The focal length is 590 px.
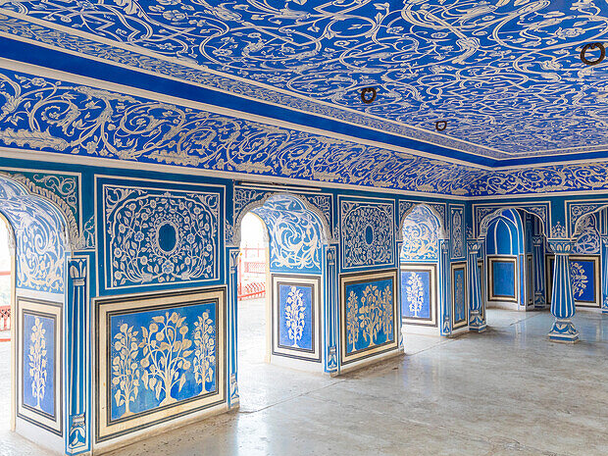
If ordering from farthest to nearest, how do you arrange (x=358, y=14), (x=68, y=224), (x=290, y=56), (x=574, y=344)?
(x=574, y=344) → (x=68, y=224) → (x=290, y=56) → (x=358, y=14)

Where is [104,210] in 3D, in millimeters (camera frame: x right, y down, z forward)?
(-1532, -136, 4388)

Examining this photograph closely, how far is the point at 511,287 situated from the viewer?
41.2 ft

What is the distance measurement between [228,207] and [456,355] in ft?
13.6

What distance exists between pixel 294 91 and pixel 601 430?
3769 millimetres

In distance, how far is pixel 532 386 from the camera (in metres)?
6.47

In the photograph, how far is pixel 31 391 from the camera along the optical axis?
4576 millimetres

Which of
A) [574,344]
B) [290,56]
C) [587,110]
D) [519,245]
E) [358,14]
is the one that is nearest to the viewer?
[358,14]

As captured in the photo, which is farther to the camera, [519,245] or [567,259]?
[519,245]

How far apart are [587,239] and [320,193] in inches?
189

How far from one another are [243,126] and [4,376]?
13.7 ft

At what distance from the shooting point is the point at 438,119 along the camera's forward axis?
17.5ft

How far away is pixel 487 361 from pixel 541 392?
4.68 feet

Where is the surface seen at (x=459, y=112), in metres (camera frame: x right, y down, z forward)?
(1.30, -0.98, 5.07)

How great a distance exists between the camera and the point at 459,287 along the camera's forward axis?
957 cm

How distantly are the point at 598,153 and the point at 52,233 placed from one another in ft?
21.3

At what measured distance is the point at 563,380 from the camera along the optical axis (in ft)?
22.3

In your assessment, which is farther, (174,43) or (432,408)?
(432,408)

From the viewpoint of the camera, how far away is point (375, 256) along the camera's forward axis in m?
7.60

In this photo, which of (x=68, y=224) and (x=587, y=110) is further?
(x=587, y=110)

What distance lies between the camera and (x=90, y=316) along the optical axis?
170 inches

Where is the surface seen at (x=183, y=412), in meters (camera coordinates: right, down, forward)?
(-1.04, 1.58, 5.00)

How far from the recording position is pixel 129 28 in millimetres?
2735
